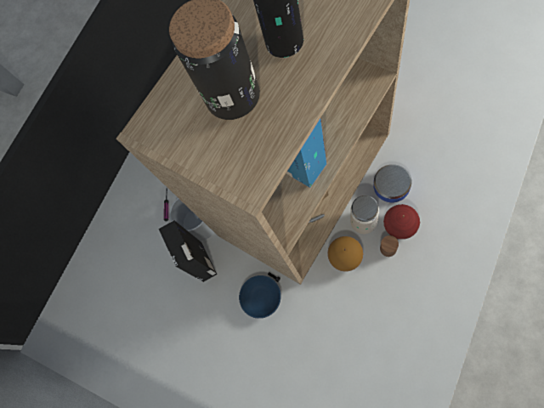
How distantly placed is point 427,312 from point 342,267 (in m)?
0.20

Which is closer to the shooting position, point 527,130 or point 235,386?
point 235,386

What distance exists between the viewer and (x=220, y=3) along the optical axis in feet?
1.69

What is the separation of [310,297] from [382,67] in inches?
20.21

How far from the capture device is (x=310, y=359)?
103.7 centimetres

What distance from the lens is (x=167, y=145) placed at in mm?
644

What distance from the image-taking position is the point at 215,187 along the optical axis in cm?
61.3

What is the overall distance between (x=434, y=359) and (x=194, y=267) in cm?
53.6

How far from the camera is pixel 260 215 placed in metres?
0.60

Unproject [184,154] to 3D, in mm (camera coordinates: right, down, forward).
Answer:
(-117, -66, 636)

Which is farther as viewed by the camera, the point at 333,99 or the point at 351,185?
the point at 351,185

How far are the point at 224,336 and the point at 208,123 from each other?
59.7 cm

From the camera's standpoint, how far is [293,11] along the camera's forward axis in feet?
1.91

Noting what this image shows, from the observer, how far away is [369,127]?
1174 millimetres

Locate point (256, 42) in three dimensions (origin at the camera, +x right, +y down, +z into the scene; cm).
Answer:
(-2.2, -22.6, 67.4)

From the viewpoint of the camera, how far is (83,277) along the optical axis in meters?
1.18

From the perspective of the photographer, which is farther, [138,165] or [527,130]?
[138,165]
